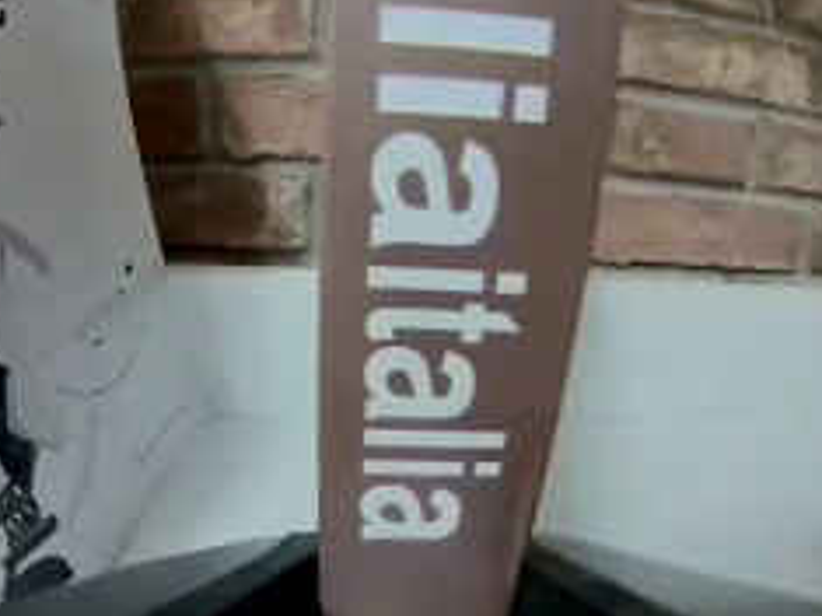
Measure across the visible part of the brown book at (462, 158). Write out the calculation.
Real span ≈ 2.9 cm
Opposite edges: (329, 151), (598, 167)
Span in the image = √((598 - 329)² + (167 - 151)²) = 269 px
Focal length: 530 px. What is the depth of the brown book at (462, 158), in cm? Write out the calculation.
Depth = focal length × real span / span in the image = 530 × 2.9 / 269 = 5.7 cm
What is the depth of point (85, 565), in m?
0.155
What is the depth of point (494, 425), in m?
0.063
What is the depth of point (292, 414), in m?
0.276
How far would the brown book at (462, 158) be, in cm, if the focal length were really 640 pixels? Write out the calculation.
Depth = focal length × real span / span in the image = 640 × 2.9 / 269 = 6.9 cm
